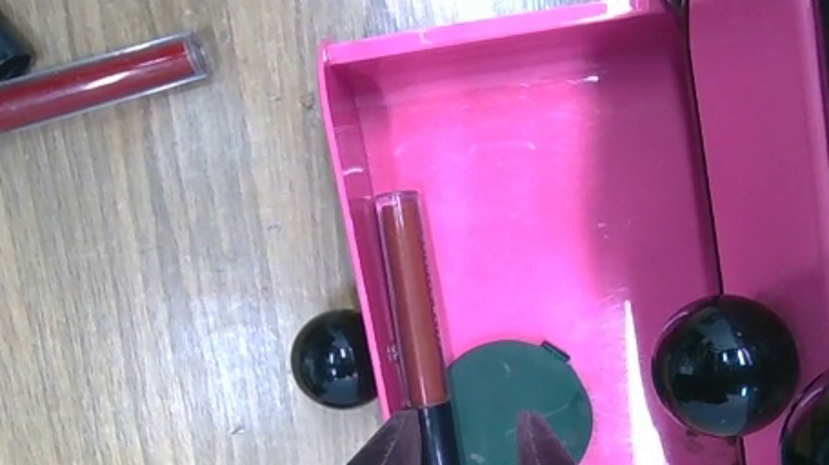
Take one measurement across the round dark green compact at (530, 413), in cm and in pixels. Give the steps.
True size ≈ 4.4 cm
Endpoints: (456, 427), (590, 402)
Apparent size = √((590 - 456)² + (427 - 402)²) = 136 px
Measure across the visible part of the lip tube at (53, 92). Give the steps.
True size ≈ 1.3 cm
Endpoints: (48, 70), (60, 116)
Apparent size = √((60 - 48)² + (116 - 70)²) = 48 px
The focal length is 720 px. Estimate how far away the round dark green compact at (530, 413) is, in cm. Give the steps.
Depth = focal length · true size / apparent size = 720 · 4.4 / 136 = 23.3 cm
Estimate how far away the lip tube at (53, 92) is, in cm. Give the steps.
Depth = focal length · true size / apparent size = 720 · 1.3 / 48 = 19.5 cm
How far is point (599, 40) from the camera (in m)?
0.199
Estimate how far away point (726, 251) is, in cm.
17.0
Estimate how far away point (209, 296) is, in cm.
23.1
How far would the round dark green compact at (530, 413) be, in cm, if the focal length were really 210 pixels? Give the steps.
Depth = focal length · true size / apparent size = 210 · 4.4 / 136 = 6.8 cm
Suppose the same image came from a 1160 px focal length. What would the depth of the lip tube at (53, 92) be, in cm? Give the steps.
Depth = focal length · true size / apparent size = 1160 · 1.3 / 48 = 31.4 cm
